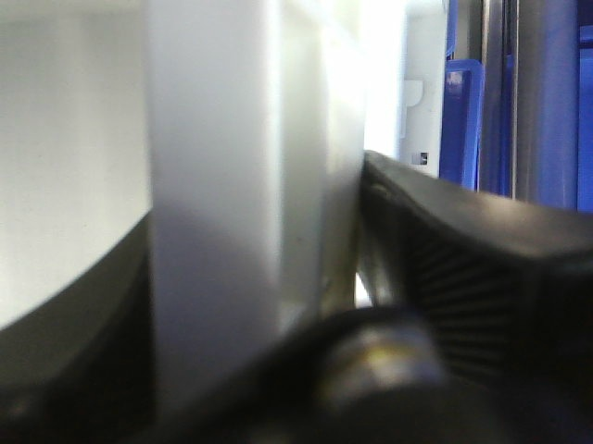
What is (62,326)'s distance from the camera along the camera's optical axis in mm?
64

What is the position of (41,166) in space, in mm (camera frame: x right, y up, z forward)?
(-162, 26, 295)

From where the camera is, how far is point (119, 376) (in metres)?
0.065

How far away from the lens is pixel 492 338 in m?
0.063

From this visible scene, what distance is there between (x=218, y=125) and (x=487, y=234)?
0.043 meters

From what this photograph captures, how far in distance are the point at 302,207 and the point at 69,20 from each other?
26.3cm

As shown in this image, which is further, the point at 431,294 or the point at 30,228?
the point at 30,228

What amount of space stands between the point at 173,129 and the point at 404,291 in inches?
2.16

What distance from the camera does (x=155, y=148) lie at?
0.075m

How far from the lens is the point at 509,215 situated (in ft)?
0.233

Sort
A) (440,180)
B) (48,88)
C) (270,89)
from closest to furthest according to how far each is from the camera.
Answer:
(270,89) → (440,180) → (48,88)

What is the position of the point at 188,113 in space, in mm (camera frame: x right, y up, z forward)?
(-17, 15, 74)

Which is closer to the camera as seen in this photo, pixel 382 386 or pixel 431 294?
pixel 382 386

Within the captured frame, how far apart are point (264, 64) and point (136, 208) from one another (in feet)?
0.803

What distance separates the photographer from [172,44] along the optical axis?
0.236 ft

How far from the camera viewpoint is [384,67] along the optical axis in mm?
191

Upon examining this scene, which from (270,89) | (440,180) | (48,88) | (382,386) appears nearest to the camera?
(382,386)

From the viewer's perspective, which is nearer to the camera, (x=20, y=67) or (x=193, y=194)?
(x=193, y=194)

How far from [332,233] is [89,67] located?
0.796 ft

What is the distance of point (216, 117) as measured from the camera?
0.241ft

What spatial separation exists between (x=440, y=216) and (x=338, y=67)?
45 millimetres

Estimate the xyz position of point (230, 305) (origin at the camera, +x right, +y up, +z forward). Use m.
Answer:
(-0.011, -0.016, 0.073)

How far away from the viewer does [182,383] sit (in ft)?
0.242
